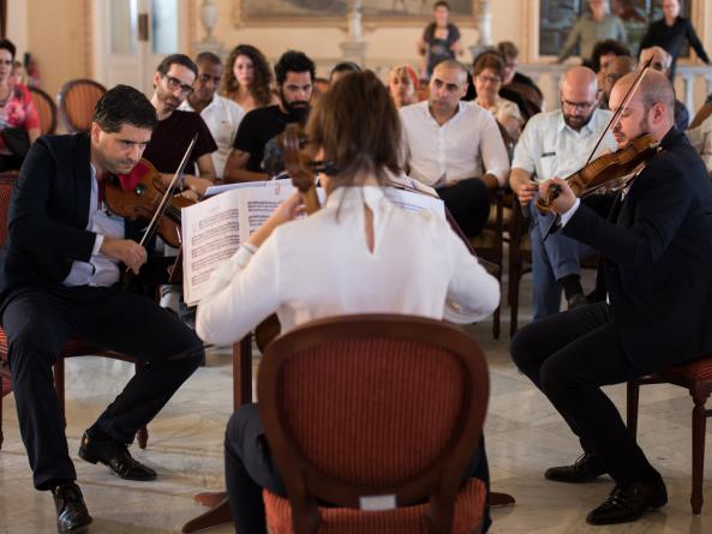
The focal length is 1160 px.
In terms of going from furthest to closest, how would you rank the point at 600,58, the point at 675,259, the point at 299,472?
the point at 600,58
the point at 675,259
the point at 299,472

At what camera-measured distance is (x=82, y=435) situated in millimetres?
3641

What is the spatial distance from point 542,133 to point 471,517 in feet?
9.95

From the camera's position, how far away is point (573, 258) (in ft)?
14.7

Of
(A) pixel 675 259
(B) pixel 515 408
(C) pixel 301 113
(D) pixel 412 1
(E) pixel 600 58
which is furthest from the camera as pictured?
(D) pixel 412 1

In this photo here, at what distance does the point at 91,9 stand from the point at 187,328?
955 centimetres

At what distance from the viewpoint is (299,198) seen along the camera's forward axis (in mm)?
2085

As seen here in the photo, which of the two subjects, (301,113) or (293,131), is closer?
(293,131)

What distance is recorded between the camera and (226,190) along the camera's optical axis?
281 centimetres

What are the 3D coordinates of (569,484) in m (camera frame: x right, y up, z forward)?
(0.60, -0.61, 3.24)

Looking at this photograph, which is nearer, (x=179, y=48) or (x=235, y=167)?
(x=235, y=167)

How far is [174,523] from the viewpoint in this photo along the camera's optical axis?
2.94m

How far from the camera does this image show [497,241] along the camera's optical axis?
4815 millimetres

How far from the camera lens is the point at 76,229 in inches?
120

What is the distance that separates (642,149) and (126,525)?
5.33 feet

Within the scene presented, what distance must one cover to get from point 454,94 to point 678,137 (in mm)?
2097

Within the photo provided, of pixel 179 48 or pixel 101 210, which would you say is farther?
pixel 179 48

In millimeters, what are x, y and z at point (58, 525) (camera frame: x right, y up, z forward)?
(-737, -639, 2868)

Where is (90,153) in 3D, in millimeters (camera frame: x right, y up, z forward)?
(-720, 310, 3143)

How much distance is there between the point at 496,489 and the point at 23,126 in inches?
161

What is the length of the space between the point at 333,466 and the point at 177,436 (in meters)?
1.83

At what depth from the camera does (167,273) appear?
329 centimetres

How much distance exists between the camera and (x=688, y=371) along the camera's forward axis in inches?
116
